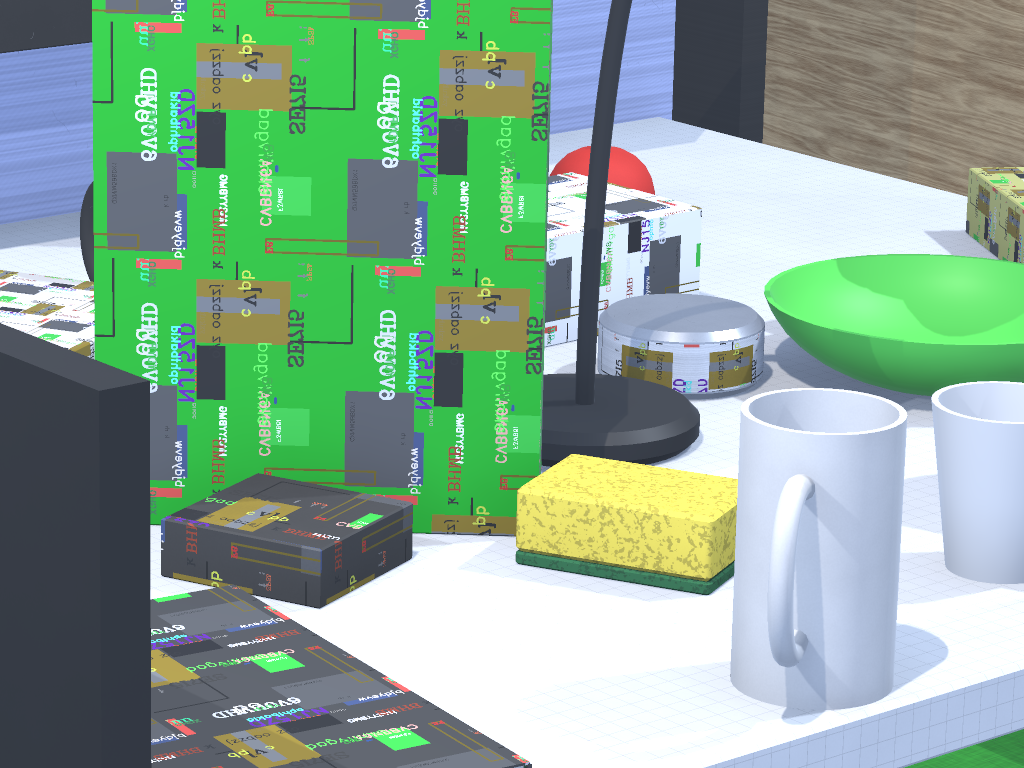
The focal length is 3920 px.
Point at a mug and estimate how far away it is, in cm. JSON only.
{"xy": [817, 547], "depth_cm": 154.0}
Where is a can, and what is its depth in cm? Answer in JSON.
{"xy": [683, 343], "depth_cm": 196.6}
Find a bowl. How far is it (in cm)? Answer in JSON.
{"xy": [907, 313], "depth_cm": 209.3}
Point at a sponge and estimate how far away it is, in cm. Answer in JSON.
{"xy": [629, 523], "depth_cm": 169.5}
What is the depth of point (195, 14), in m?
1.700
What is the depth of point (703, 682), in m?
1.586
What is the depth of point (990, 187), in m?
2.282
